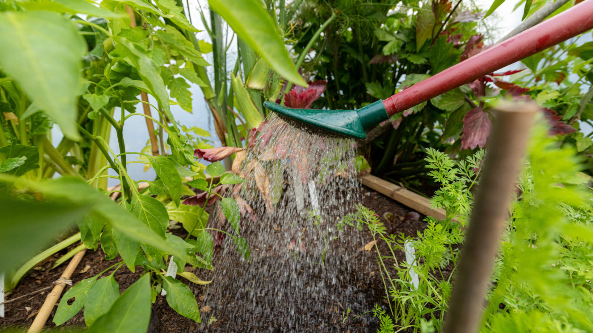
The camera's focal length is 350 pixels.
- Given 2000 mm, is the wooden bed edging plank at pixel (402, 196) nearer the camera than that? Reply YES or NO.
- YES
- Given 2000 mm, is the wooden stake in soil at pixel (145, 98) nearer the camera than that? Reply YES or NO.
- YES
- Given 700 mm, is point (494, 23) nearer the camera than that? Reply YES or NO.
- NO
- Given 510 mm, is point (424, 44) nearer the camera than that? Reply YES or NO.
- NO
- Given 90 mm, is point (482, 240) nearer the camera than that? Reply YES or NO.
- NO
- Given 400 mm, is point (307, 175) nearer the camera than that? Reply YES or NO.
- NO
